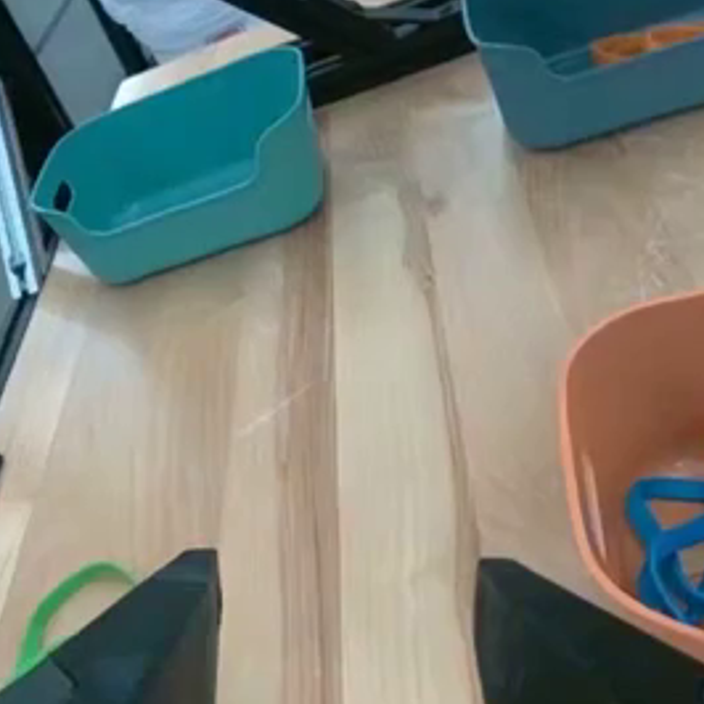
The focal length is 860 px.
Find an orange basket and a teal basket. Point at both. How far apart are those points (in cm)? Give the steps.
Orange basket: pixel (697, 355), depth ≈ 23.7 cm
Teal basket: pixel (178, 178), depth ≈ 51.4 cm
Gap in the image plane ≈ 21.9 cm
Depth gap = 51.4 - 23.7 = 27.7 cm
Total distance = √(gap in the image plane² + depth gap²) = √(21.9² + 27.7²) = 35.3 cm
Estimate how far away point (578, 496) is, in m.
0.198
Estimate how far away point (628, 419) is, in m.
0.245
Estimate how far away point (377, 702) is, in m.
0.249
